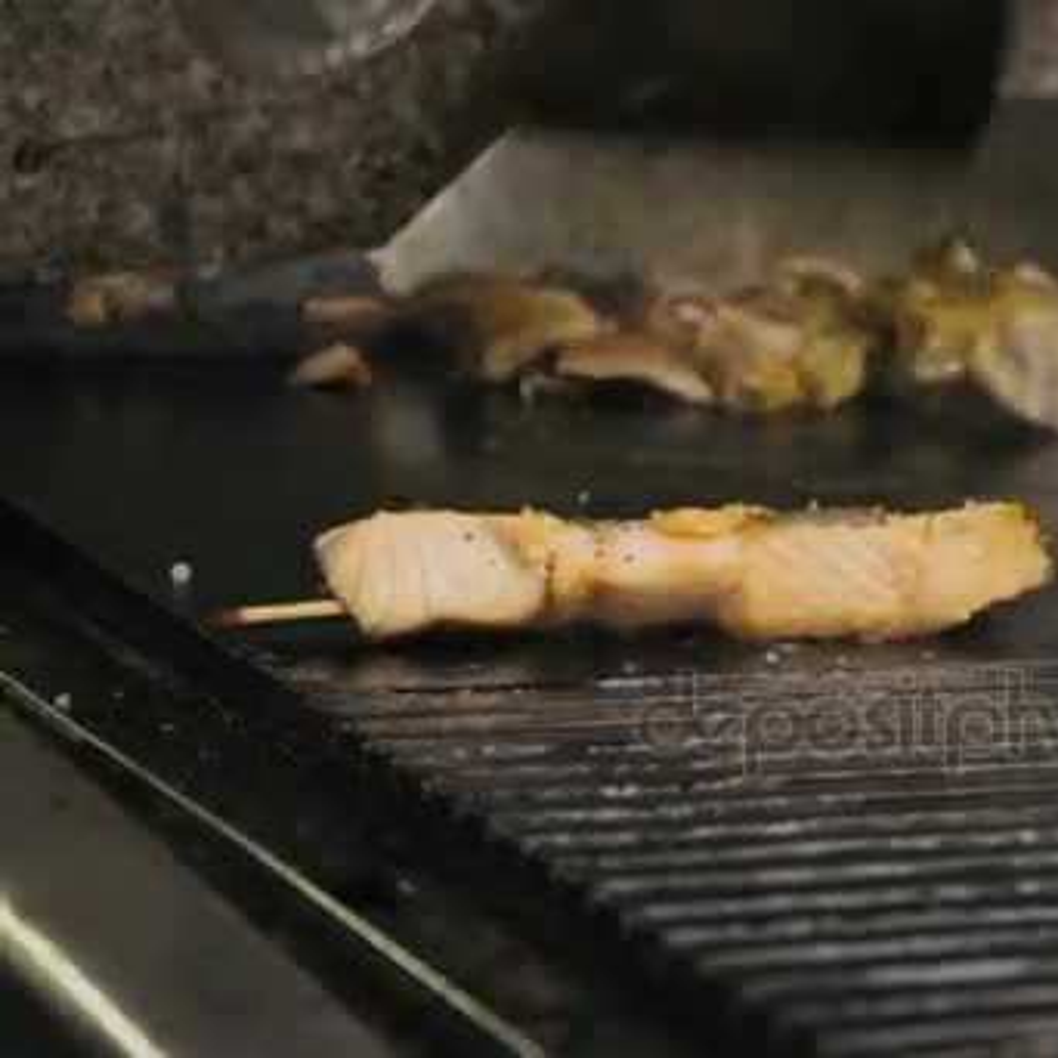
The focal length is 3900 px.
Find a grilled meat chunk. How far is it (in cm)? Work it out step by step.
Location: (688, 567)
Endpoints: (323, 567), (1047, 567)
Size in the image = 1047 - 323 = 724 px
Actual size ≈ 13.5 cm
Depth = focal length × actual size / size in the image = 3900 × 13.5 / 724 = 72.7 cm
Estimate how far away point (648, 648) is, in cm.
72.2
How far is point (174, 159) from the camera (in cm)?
102.3
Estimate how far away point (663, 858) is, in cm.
60.2
